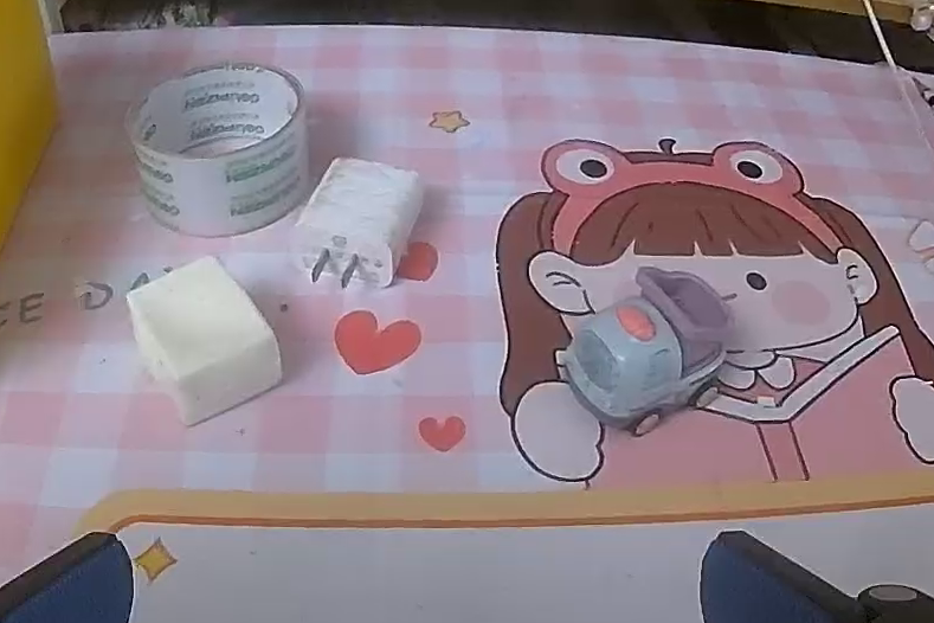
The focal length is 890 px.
### Drawing a vertical line through the white plug charger, how many of the white foam block at (203, 342) and the white plug charger lie strictly to its right in the picture: none or one?
None.

### If the picture were gradually cropped from its right side, which of the white foam block at (203, 342) or the white plug charger would survive longer?
The white foam block.

### If a horizontal line swept down the image from its top edge, which would it touch first, the white plug charger or the white foam block at (203, 342)?
The white plug charger.

